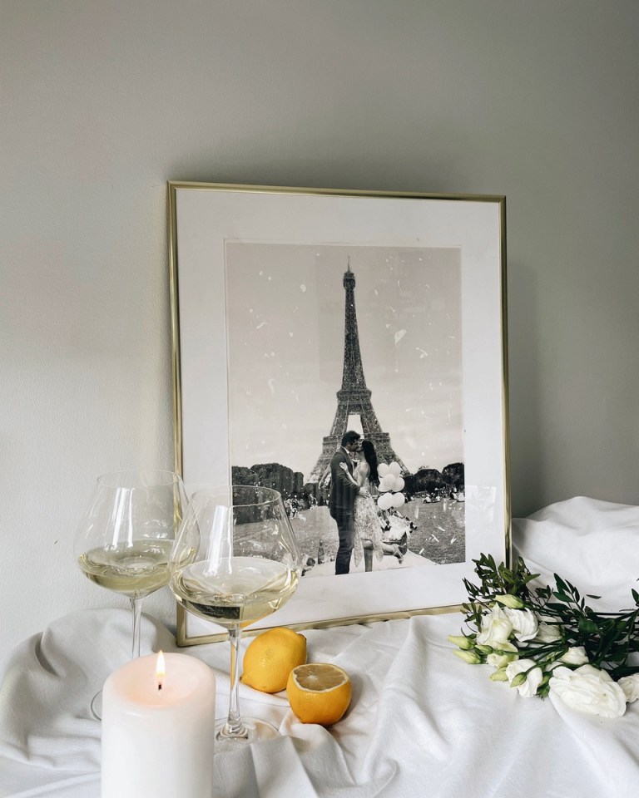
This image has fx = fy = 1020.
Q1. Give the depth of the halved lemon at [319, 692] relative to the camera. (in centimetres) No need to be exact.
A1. That's 83 centimetres.

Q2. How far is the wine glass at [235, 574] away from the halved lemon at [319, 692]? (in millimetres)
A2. About 129 millimetres apart.

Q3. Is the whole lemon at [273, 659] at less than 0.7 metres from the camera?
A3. nope

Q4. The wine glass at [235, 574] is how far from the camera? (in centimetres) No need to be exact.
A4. Maybe 79 centimetres.

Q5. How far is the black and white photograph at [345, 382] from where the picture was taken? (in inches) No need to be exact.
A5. The camera is 40 inches from the black and white photograph at [345, 382].

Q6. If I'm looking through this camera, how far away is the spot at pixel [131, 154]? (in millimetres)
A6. I'd say 985 millimetres.

